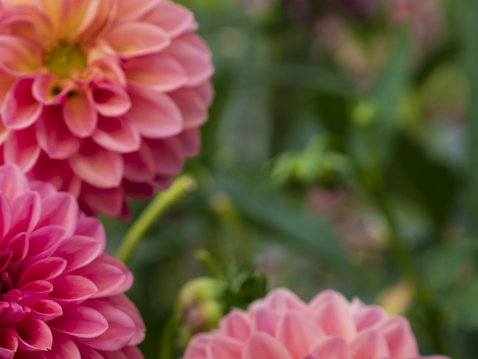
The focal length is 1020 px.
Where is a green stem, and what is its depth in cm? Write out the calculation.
Pixel: (154, 214)
Endpoints: (116, 256), (189, 176)
Apparent size = sqrt((189 - 116)^2 + (256 - 176)^2) = 108 px
Actual size: about 4.0 cm
Depth = focal length * actual size / apparent size = 1020 * 4.0 / 108 = 37.8 cm
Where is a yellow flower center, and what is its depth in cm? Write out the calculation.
Pixel: (65, 60)
Endpoints: (47, 66), (83, 53)
Apparent size = sqrt((83 - 47)^2 + (66 - 53)^2) = 38 px
Actual size: about 1.2 cm
Depth = focal length * actual size / apparent size = 1020 * 1.2 / 38 = 32.2 cm
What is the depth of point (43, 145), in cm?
30.0
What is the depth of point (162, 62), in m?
0.315
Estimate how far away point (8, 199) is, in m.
0.287
